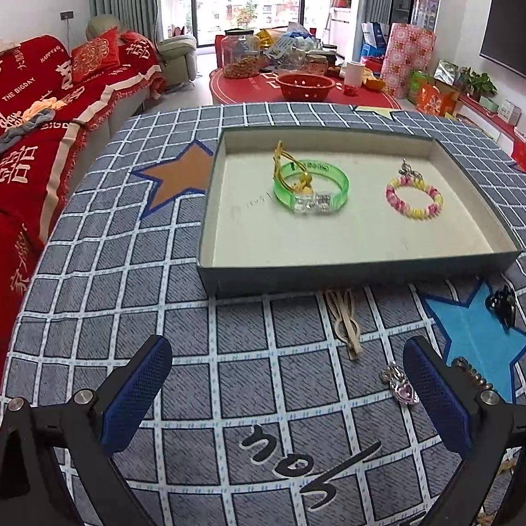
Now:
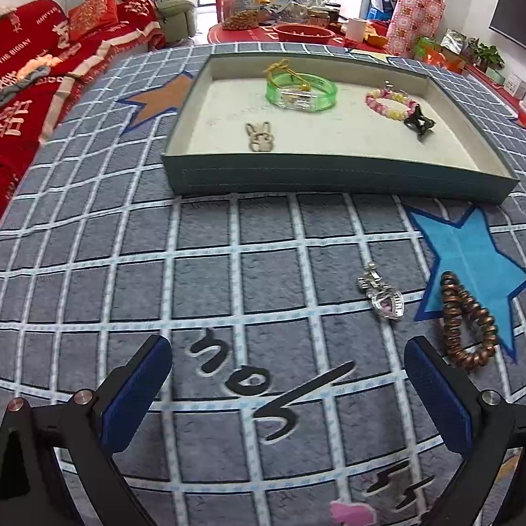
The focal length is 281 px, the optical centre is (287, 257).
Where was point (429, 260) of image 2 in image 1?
[441, 344]
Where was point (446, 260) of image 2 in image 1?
[456, 341]
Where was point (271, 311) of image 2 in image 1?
[310, 407]
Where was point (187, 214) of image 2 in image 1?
[223, 317]
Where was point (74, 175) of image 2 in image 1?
[98, 260]
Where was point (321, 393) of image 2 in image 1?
[354, 469]
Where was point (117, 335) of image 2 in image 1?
[171, 432]
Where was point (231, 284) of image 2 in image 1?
[273, 386]
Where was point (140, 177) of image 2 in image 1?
[169, 272]
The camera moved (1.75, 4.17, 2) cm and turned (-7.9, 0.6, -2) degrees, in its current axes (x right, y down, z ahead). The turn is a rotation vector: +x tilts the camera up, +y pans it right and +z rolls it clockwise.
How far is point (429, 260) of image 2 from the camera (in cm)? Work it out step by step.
Same point in image 1: (441, 344)
Lens distortion: too large to triangulate
Estimated depth ≈ 16.8 cm
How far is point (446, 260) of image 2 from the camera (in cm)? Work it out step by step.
Same point in image 1: (456, 341)
Lens distortion: too large to triangulate
Estimated depth ≈ 17.0 cm
